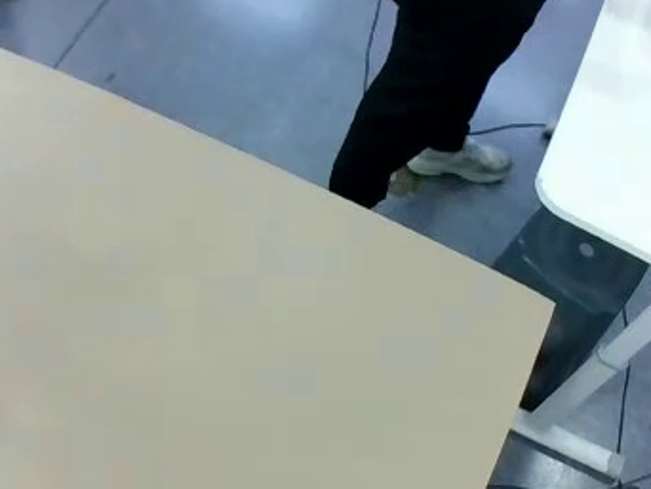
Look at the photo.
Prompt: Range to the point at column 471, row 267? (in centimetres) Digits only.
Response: 77.6

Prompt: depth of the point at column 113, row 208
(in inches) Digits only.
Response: 30.4

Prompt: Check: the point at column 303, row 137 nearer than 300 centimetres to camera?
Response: Yes.

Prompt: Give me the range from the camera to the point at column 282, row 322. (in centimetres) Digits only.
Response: 71.5

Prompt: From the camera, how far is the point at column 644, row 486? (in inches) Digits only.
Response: 60.7

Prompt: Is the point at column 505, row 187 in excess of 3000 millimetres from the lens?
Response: No.

